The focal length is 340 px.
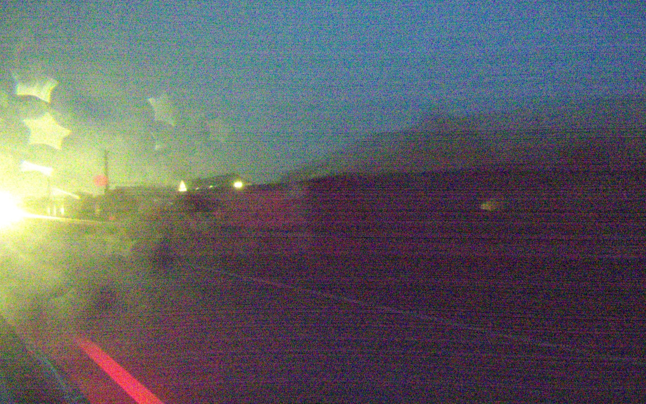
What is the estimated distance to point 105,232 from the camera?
61.9ft

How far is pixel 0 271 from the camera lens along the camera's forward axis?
8.13 m

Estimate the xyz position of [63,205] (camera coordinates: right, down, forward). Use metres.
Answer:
(-22.82, 0.43, 30.12)

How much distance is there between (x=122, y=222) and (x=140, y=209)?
291cm

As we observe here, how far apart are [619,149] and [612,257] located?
6.14 ft

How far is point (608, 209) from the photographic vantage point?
16.3 feet

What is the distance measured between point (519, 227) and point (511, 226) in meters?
0.12

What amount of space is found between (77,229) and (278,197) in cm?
2057

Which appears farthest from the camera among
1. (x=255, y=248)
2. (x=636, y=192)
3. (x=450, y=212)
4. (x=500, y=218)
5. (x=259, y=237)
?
(x=255, y=248)

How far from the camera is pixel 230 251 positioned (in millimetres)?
10727

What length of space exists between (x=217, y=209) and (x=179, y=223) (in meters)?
3.05

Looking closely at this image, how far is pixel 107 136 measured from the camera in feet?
60.2

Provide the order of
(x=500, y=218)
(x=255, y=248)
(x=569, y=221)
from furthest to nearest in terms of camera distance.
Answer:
(x=255, y=248), (x=500, y=218), (x=569, y=221)

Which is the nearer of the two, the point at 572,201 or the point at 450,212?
the point at 572,201

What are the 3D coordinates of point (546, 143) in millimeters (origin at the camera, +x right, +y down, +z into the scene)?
(3905, -945, 5744)

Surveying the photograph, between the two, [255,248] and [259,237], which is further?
[255,248]

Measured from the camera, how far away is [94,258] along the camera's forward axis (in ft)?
33.8

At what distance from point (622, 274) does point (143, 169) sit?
2072cm

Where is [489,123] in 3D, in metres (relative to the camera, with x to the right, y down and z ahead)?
(2.98, -1.32, 5.85)

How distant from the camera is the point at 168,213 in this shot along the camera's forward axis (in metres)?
14.6

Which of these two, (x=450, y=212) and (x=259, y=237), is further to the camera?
(x=259, y=237)

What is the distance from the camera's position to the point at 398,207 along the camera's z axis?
7.25m

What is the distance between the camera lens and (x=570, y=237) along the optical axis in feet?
17.3
